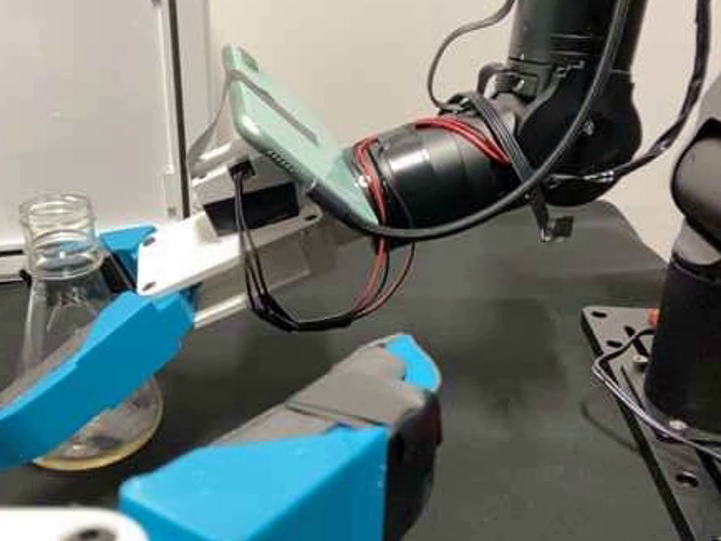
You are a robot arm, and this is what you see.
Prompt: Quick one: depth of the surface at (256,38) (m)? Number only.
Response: 0.75

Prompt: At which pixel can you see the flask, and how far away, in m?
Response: (63,258), 0.36 meters

